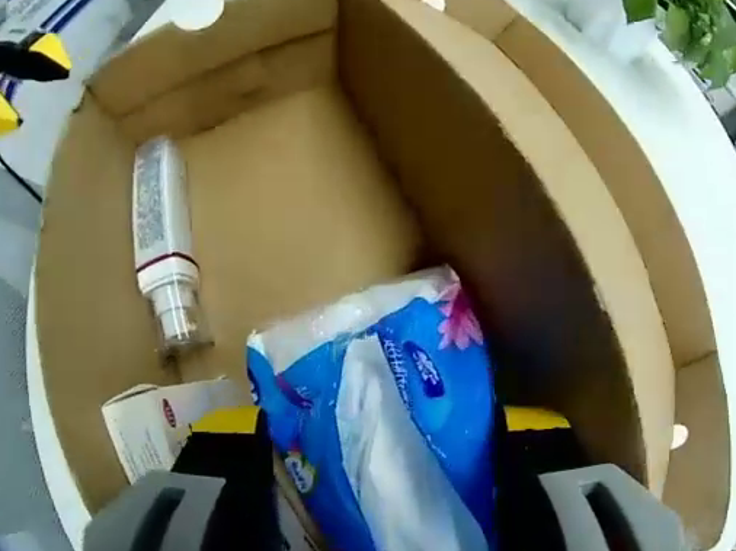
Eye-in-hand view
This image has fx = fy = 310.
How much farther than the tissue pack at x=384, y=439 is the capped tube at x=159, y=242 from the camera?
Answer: 0.051m
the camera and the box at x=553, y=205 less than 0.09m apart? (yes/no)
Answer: yes
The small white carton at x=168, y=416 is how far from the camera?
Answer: 0.075m
